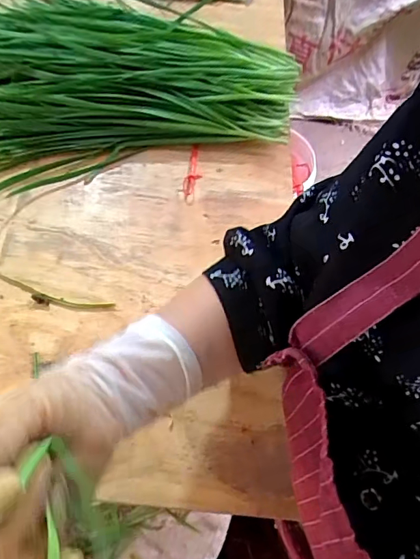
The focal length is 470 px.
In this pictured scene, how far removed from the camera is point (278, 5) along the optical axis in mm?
829

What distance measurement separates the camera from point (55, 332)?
439 mm

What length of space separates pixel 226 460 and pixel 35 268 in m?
0.265

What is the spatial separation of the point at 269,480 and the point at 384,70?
1.486 metres

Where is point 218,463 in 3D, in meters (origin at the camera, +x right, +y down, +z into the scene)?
(0.006, 0.152, 0.388)

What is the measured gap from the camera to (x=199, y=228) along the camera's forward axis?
0.521m

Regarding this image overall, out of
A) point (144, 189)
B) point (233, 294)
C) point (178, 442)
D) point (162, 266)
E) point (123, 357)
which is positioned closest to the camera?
point (123, 357)

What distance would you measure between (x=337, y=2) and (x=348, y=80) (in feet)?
0.760

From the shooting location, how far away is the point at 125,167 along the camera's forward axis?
56.1cm

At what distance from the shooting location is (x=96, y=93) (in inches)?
22.27

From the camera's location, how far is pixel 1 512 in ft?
0.581

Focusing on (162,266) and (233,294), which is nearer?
(233,294)

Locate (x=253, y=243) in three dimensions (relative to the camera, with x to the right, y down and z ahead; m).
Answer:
(0.031, -0.027, 0.345)

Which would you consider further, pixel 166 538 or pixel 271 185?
pixel 271 185

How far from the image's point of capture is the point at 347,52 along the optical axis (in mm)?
1439

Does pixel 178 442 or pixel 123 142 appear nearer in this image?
pixel 178 442

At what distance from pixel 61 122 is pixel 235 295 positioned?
1.178 feet

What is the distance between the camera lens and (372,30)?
4.587 feet

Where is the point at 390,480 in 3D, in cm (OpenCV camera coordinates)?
(9.7, 10.9, 25.9)

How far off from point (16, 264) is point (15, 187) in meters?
0.101

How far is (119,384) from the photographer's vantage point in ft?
0.916

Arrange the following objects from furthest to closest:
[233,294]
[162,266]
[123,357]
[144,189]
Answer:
[144,189] → [162,266] → [233,294] → [123,357]

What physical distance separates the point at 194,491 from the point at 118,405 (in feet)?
0.476
